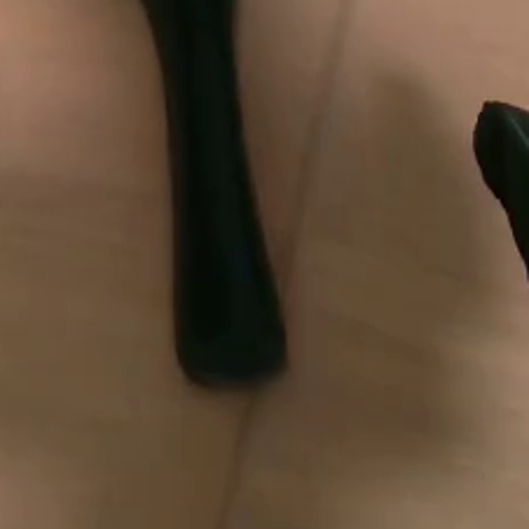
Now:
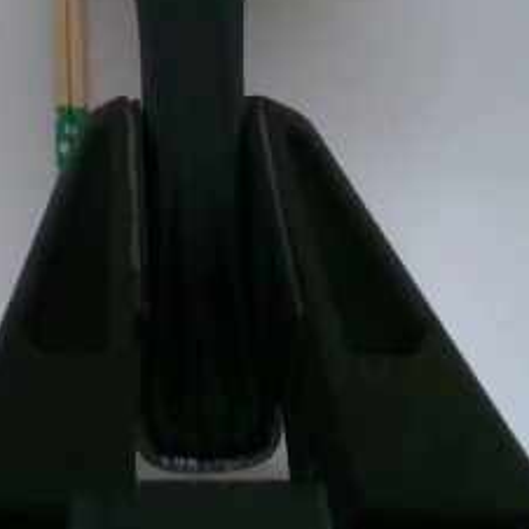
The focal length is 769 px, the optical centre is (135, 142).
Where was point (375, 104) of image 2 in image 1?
out of view
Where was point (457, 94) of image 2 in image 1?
out of view
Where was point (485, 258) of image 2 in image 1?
out of view
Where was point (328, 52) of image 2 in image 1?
out of view
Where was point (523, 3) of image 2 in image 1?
out of view
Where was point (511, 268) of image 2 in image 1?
out of view
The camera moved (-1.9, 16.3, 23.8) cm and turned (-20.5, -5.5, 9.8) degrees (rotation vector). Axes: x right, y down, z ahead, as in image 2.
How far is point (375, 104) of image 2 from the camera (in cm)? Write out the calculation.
Same point in image 1: out of view, so can't triangulate
Estimated depth ≈ 29.9 cm
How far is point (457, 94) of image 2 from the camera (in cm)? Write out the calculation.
Same point in image 1: out of view, so can't triangulate
Estimated depth ≈ 29.4 cm
